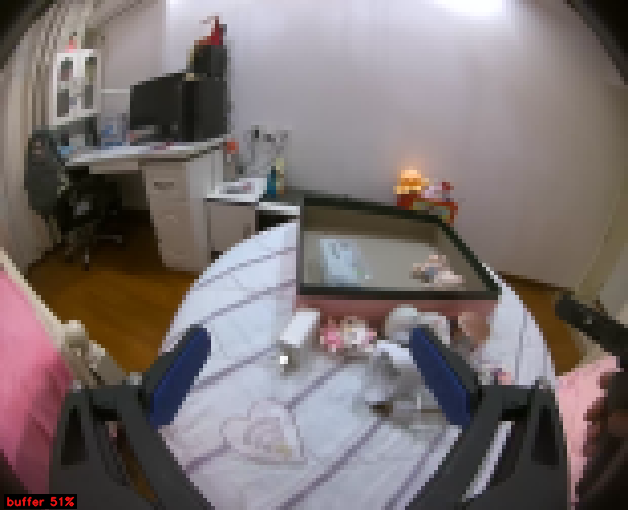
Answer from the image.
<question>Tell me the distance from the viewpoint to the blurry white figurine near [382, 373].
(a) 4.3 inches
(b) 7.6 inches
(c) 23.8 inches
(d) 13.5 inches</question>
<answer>b</answer>
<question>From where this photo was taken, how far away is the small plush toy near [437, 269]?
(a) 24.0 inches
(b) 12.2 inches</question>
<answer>b</answer>
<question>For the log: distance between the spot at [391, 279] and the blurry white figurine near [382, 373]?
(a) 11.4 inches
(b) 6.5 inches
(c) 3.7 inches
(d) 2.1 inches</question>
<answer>b</answer>
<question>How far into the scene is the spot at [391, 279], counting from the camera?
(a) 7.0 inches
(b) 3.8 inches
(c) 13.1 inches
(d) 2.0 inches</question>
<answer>c</answer>
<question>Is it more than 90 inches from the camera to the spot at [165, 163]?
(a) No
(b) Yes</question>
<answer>a</answer>
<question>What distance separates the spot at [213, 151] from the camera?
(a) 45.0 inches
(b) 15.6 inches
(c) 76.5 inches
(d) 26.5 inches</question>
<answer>a</answer>
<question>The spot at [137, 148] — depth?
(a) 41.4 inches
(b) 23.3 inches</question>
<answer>a</answer>
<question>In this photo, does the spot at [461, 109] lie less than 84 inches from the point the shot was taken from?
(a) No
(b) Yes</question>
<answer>b</answer>
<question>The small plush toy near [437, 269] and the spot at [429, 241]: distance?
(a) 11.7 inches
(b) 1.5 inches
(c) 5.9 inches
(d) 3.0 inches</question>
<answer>c</answer>
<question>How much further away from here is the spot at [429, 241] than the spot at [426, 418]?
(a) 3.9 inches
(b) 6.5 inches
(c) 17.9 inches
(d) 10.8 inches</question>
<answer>d</answer>
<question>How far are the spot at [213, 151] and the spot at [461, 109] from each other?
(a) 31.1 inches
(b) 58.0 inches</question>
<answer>b</answer>
